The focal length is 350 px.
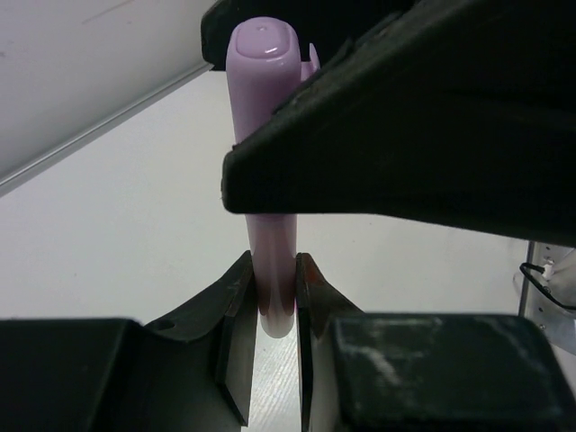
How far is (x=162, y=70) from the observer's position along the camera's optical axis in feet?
2.40

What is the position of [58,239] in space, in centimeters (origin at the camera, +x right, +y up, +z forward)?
(-30.7, -2.5, 45.9)

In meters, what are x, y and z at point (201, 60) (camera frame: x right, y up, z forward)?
(-0.209, 0.374, 0.818)

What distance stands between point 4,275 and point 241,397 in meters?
0.47

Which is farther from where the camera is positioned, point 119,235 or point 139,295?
point 119,235

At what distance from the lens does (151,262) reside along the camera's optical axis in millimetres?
454

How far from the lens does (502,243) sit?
54.0 cm

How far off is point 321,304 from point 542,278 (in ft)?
1.74

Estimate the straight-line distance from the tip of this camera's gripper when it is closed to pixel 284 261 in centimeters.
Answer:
4.8

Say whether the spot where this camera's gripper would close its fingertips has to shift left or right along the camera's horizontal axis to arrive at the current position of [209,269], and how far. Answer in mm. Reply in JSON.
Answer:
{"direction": "left", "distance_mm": 100}

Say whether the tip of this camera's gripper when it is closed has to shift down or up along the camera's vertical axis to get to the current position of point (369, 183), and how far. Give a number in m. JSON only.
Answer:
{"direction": "up", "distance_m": 0.023}

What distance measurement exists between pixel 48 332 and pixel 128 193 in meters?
0.54

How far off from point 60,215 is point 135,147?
16.6 centimetres

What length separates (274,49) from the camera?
0.06 metres

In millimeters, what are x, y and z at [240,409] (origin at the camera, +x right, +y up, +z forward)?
(-12, -46, 85)

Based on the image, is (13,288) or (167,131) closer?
(13,288)

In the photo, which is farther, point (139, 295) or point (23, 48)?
point (23, 48)

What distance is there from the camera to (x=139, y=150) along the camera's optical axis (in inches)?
22.84

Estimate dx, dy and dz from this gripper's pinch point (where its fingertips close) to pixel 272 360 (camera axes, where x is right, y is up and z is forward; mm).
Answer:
(-15, -140, 244)

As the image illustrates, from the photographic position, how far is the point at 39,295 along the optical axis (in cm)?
41.0

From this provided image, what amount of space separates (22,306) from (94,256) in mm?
91

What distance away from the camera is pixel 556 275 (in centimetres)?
47.0

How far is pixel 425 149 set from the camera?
0.06 meters

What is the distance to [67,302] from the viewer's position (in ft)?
1.34

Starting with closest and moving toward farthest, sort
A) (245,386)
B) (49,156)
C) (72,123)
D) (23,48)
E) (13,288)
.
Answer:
(245,386) → (13,288) → (23,48) → (49,156) → (72,123)

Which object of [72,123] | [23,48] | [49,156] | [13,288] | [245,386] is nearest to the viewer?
[245,386]

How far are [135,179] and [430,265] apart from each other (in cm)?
45.8
